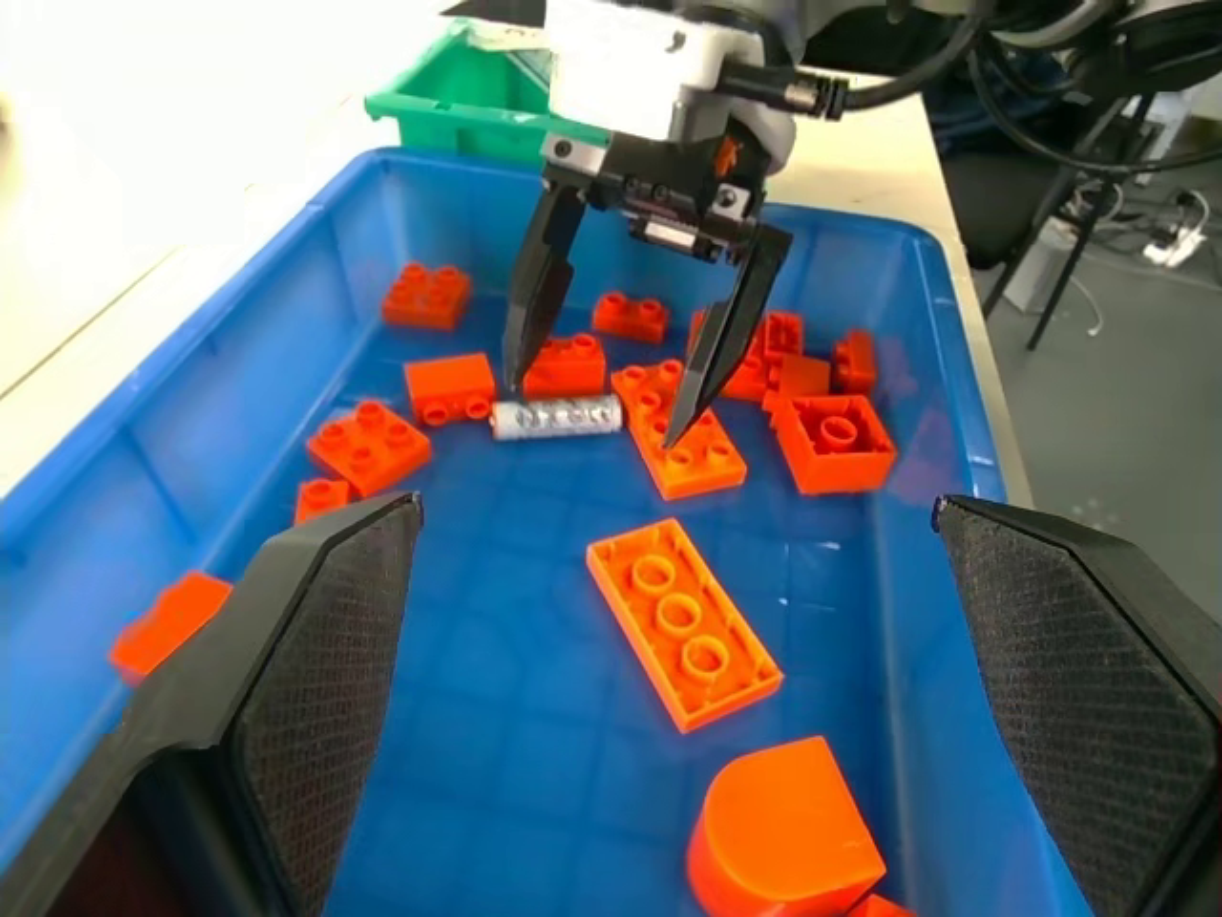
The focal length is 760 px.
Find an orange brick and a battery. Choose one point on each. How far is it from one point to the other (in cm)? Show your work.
Orange brick: at (707, 663), depth ≈ 20.4 cm
Battery: at (566, 415), depth ≈ 26.3 cm
Offset in the image plane ≈ 8.3 cm
Depth offset = 26.3 − 20.4 = 5.9 cm
Straight-line distance = √(offset in the image plane² + depth offset²) = √(8.3² + 5.9²) = 10.2 cm
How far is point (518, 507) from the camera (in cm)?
24.5
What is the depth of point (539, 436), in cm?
26.5
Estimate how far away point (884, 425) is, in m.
0.263
